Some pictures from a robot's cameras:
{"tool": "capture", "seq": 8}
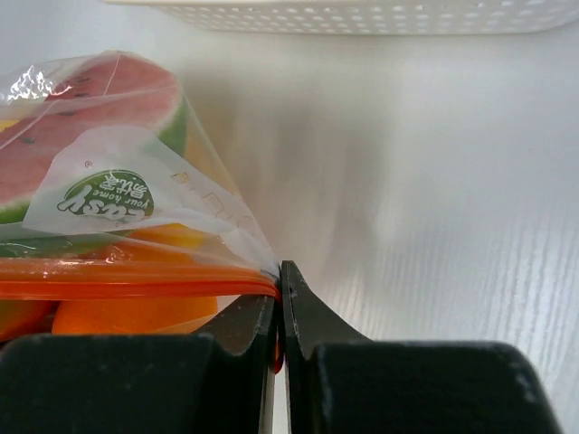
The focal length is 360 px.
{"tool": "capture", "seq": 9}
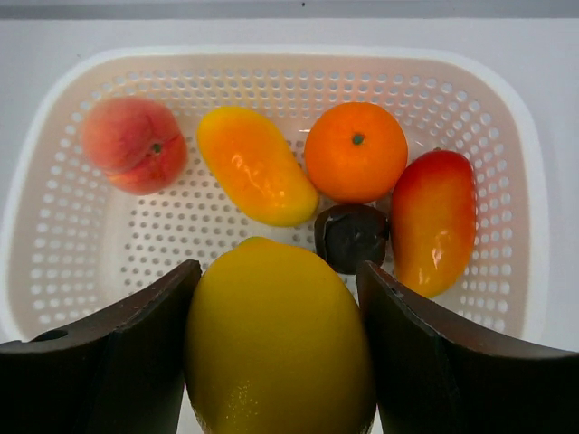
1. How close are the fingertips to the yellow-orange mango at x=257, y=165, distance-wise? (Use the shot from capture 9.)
About 5.5in from the yellow-orange mango at x=257, y=165.
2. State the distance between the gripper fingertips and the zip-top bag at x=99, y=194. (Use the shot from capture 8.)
Close to 3.1in.
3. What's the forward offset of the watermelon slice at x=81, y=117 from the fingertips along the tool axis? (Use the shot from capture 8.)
Close to 2.5in.
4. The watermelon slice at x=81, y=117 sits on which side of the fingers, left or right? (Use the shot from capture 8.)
For the watermelon slice at x=81, y=117, it's left.
